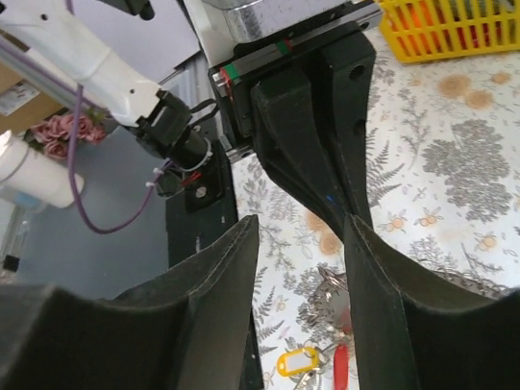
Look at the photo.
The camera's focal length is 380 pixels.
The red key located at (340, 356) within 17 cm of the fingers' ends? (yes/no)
no
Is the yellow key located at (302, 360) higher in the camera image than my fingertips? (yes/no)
no
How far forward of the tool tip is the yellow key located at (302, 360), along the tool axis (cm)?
2.0 cm
